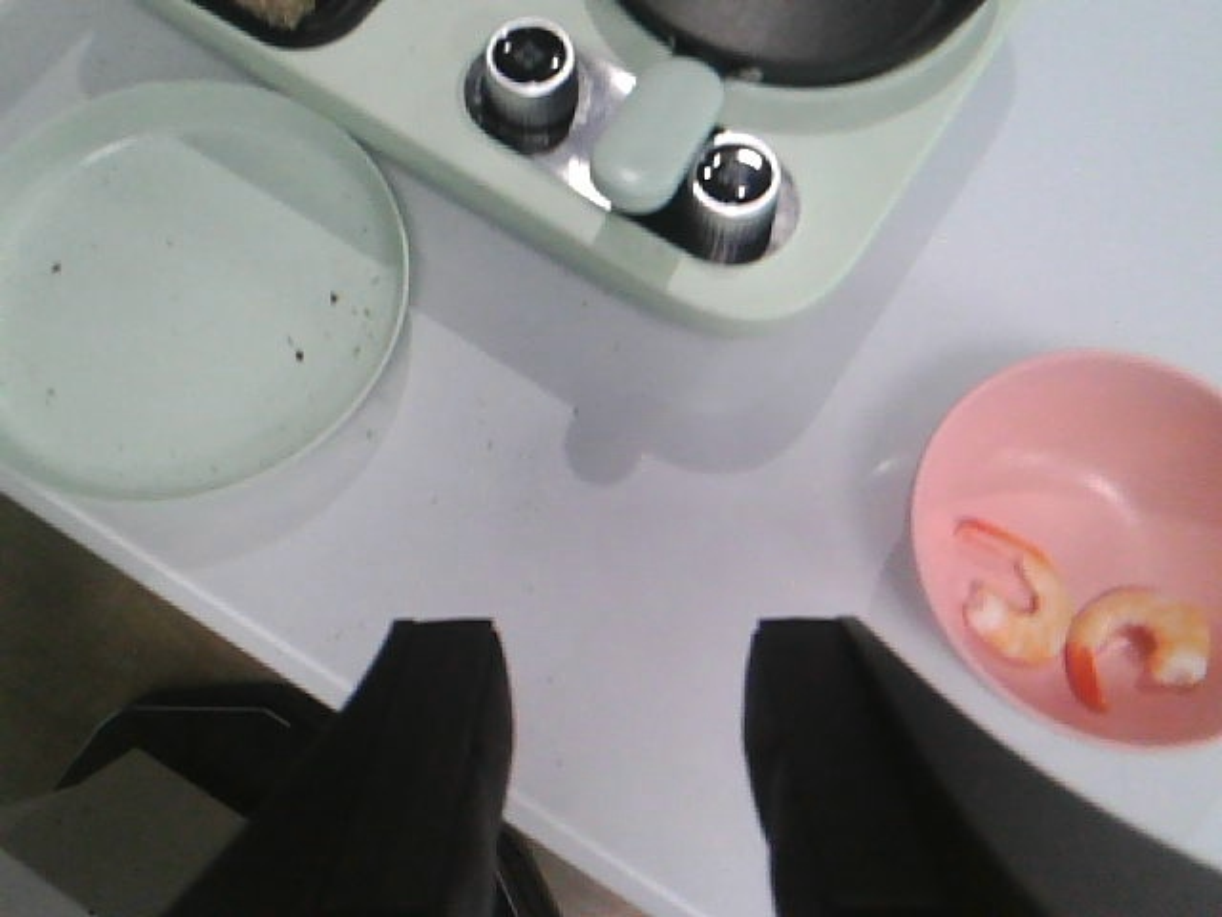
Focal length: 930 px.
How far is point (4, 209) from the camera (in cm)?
38.3
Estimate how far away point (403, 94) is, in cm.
33.9
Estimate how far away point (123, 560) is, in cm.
35.3
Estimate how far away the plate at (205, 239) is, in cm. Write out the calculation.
True size ~ 16.9 cm
Edges: (204, 83), (204, 490)
Size in the image = 490 - 83 = 407 px
Depth = focal length * true size / size in the image = 930 * 16.9 / 407 = 38.6 cm
